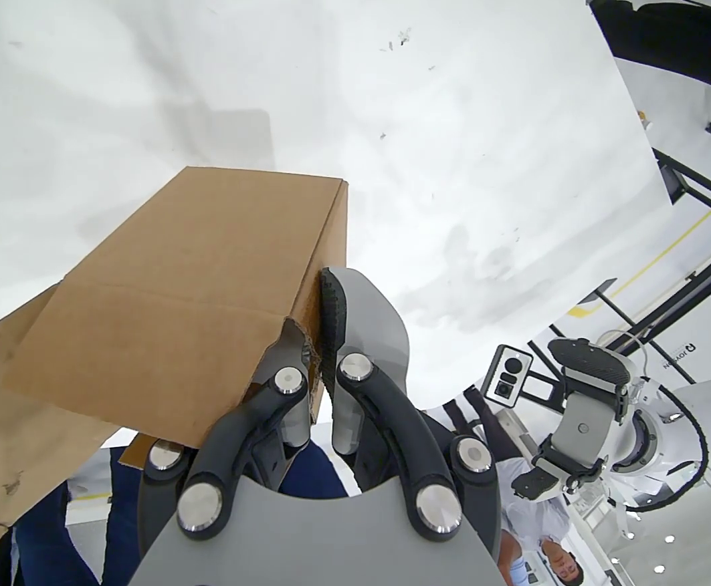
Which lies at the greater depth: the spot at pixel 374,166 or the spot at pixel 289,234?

The spot at pixel 374,166.

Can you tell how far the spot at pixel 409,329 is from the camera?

About 0.439 m.

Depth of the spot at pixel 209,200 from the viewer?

About 0.123 m.

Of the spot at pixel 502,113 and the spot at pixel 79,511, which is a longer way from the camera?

The spot at pixel 79,511.

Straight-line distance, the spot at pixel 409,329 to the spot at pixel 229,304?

About 0.366 m.

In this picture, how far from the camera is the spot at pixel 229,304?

About 0.092 m.

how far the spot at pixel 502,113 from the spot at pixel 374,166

About 0.113 m.

